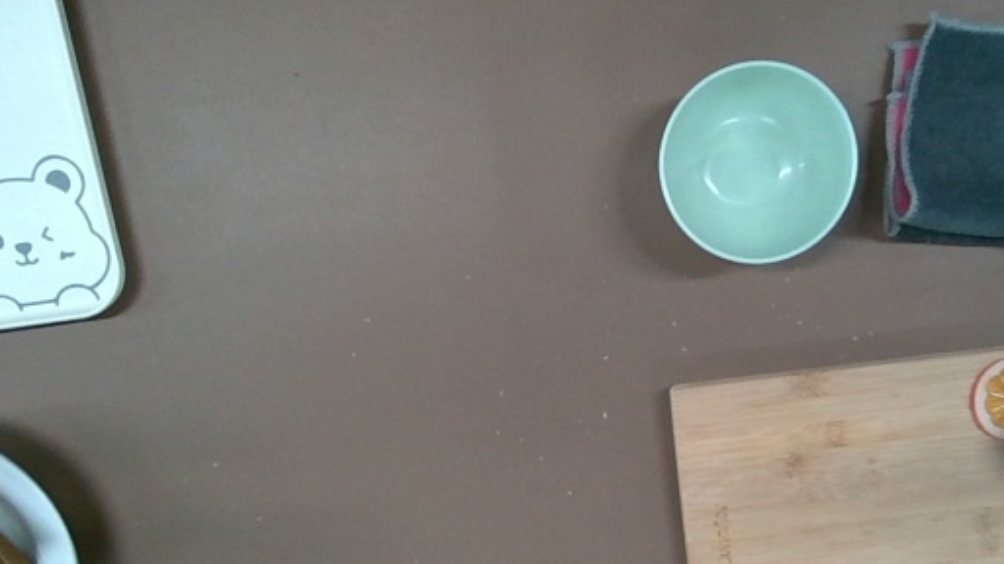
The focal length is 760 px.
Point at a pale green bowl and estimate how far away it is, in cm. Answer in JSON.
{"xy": [760, 147], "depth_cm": 49.4}
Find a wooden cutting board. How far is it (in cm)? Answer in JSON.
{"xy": [848, 496], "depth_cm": 53.1}
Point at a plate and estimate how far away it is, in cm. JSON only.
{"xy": [12, 502], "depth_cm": 54.0}
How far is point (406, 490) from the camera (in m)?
0.550
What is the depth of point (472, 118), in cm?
50.9
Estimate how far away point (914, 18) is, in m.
0.495
